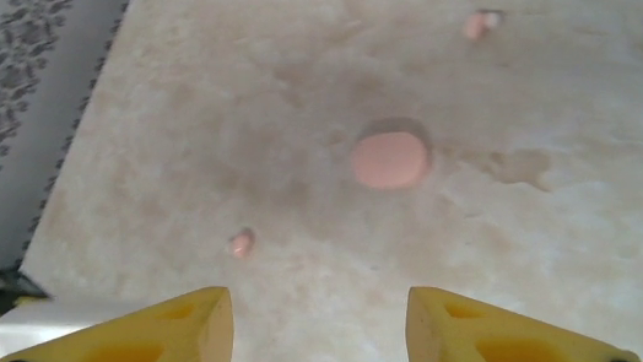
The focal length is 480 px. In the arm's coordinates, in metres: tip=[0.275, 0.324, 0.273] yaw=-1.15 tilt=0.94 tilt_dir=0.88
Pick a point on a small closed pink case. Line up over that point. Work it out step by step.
Small closed pink case: at (392, 156)
Going straight down, the gripper lands at: (532, 307)
Error right in the picture ≈ -0.076 m
Error up in the picture ≈ 0.106 m
Picture right, in the arm's axes = (cos(yaw), sin(yaw)) = (cos(-1.15), sin(-1.15)) = (0.408, -0.913)
Picture up, in the arm's axes = (-sin(yaw), cos(yaw)) = (0.913, 0.408)
Move = error right · picture right + error up · picture up = -0.076 · (0.408, -0.913) + 0.106 · (0.913, 0.408) = (0.066, 0.113) m
Goal = tip + move = (0.275, 0.324) + (0.066, 0.113) = (0.341, 0.437) m
Distance to move = √(0.066² + 0.113²) = 0.131 m
Lined up to begin with (within 0.02 m)? 0.131 ≥ 0.02, so no
